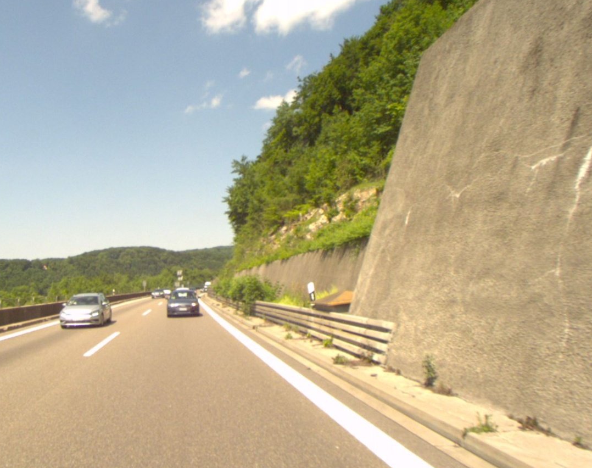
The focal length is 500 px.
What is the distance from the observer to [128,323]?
21.9m

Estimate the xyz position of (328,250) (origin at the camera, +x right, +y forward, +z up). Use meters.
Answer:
(0.89, 19.10, -0.68)

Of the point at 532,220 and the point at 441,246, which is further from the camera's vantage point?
the point at 441,246

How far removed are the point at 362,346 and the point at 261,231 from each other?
61.5m

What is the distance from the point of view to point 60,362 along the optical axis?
34.3ft

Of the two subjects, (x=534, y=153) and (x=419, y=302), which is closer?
(x=534, y=153)

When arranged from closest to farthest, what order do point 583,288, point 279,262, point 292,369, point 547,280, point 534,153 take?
point 583,288
point 547,280
point 534,153
point 292,369
point 279,262

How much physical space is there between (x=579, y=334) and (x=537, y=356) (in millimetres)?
472

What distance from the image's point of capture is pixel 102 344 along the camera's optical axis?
45.5 feet

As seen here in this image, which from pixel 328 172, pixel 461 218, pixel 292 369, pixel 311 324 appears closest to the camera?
pixel 461 218

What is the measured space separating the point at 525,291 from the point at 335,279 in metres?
11.5

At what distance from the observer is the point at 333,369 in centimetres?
886

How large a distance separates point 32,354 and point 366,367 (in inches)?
347

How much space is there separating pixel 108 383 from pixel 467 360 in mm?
5536

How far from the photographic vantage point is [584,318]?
4.99 meters

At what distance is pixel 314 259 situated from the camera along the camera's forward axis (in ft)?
68.8

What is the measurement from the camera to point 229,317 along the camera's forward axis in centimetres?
2456

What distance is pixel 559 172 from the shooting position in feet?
19.7

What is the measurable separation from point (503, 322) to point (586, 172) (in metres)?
1.60

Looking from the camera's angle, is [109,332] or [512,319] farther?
[109,332]

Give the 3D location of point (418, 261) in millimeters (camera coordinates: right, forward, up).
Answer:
(1702, 8345, -464)

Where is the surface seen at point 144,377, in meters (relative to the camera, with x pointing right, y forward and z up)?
(-2.81, 8.61, -2.63)

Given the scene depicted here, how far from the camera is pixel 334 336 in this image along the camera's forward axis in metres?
10.7
